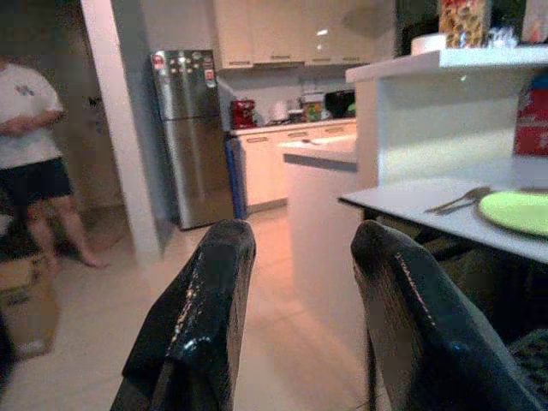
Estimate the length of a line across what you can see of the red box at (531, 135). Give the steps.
True size ~ 8.8 cm
Edge pixels: (530, 154), (532, 125)
Size in the image = sqrt((532 - 530)**2 + (154 - 125)**2) = 29 px
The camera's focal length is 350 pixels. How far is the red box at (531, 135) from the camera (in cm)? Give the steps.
Distance from the camera = focal length * true size / size in the image = 350 * 8.8 / 29 = 106.2 cm
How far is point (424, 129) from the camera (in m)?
0.946
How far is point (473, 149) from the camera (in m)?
1.039
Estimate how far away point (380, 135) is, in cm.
89.6
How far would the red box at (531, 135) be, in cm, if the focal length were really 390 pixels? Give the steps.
Distance from the camera = focal length * true size / size in the image = 390 * 8.8 / 29 = 118.3 cm
